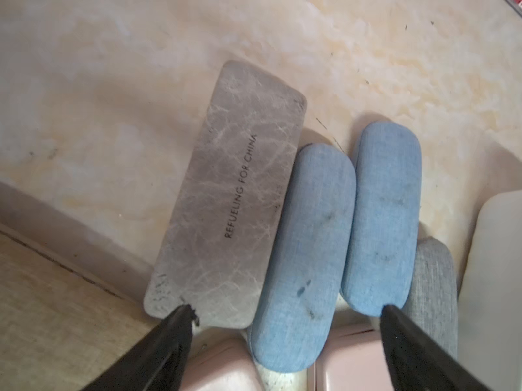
Operator: Looking down from my wrist, is the pink case at (221, 369) off to my left? Answer yes or no.
Robot: Yes
Operator: how much further does the gripper need to advance to be level with the pink case at (221, 369)
Robot: 1.2 centimetres
